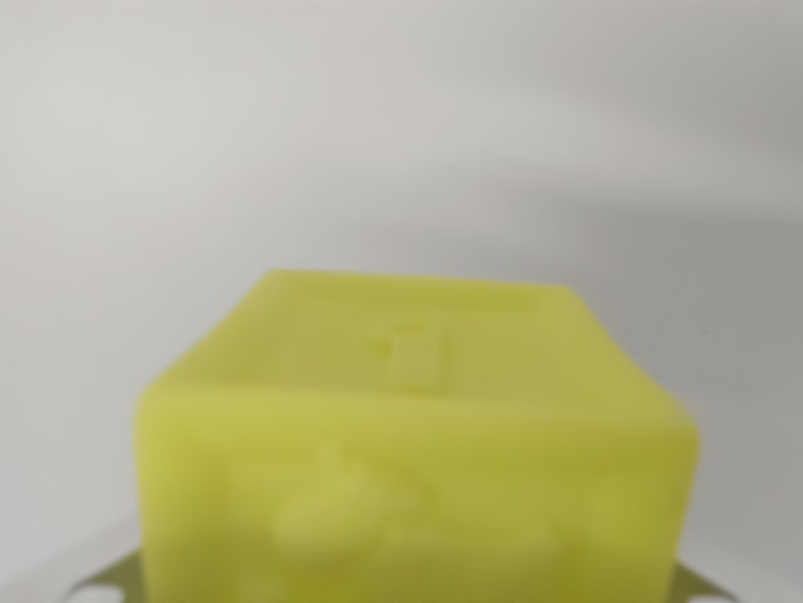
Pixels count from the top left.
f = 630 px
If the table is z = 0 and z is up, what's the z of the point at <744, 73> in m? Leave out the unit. 0.000
